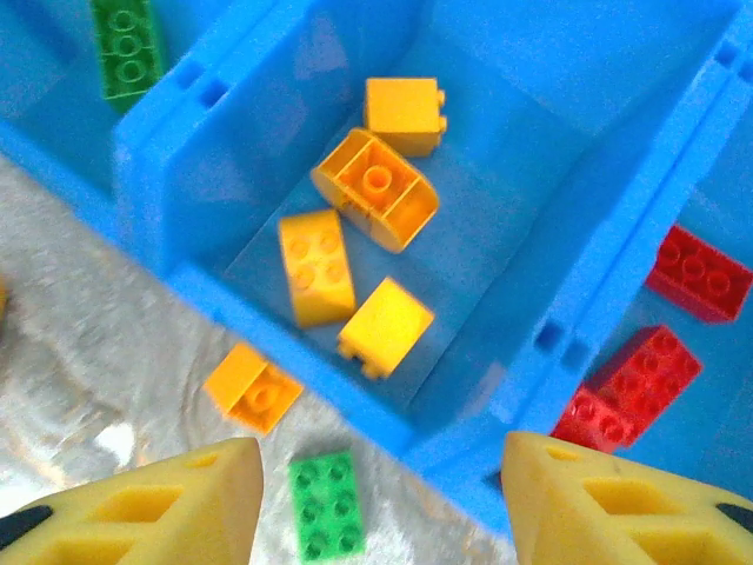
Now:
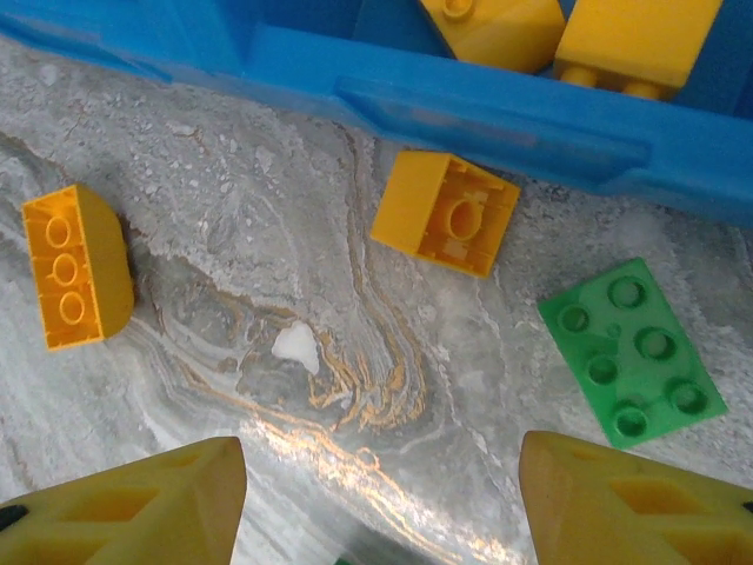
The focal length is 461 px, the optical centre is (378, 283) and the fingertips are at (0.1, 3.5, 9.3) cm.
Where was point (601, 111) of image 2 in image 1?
[336, 388]
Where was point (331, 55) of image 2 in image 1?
[217, 300]
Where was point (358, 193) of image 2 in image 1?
[206, 349]
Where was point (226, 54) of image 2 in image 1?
[156, 265]
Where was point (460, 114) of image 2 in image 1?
[273, 360]
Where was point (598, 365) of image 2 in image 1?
[308, 509]
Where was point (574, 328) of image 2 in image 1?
[303, 483]
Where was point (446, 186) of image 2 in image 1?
[259, 378]
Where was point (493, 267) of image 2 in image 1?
[272, 430]
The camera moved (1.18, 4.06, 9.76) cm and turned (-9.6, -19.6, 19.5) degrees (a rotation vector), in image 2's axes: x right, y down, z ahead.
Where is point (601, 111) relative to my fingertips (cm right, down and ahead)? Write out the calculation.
Same point in image 1: (336, 388)
Lens distortion: small
Without the rotation = (336, 388) rotated by (9.6, 19.6, -19.5) degrees = (518, 293)
Parallax in y = 293 - 111 = 182 px
Pixels from centre = 293 - 283 = 10 px
Depth = (focal length · move down - pixels from centre · move ahead) / parallax = (461 · 4.06 - 10 · 9.76) / 182 = (1871.66 - 97.6) / 182 = 1774.06 / 182 = 9.7 cm
Right of the camera = (x - centre x) · depth / focal length = (601 - 378) · 9.7 / 461 = 4.7 cm
Down from the camera = (y - centre y) · depth / focal length = (111 - 283) · 9.7 / 461 = -3.6 cm
From the fingertips = (right, down, depth) - fingertips = (4.7, -3.6, 9.7) - (0.1, 3.5, 9.3) = (4.6, -7.1, 0.4) cm
Would closing now pinch that exact spot? no
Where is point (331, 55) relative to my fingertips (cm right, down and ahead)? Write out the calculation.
Same point in image 1: (217, 300)
Lens distortion: small
Without the rotation = (217, 300) rotated by (9.6, 19.6, -19.5) degrees = (379, 249)
Parallax in y = 249 - 55 = 194 px
Pixels from centre = 249 - 283 = -34 px
Depth = (focal length · move down - pixels from centre · move ahead) / parallax = (461 · 4.06 - (-34) · 9.76) / 194 = (1871.66 - (-331.84)) / 194 = 2203.5 / 194 = 11.4 cm
Right of the camera = (x - centre x) · depth / focal length = (331 - 378) · 11.4 / 461 = -1.2 cm
Down from the camera = (y - centre y) · depth / focal length = (55 - 283) · 11.4 / 461 = -5.6 cm
From the fingertips = (right, down, depth) - fingertips = (-1.2, -5.6, 11.4) - (0.1, 3.5, 9.3) = (-1.3, -9.1, 2.1) cm
Would closing now pinch that exact spot? no
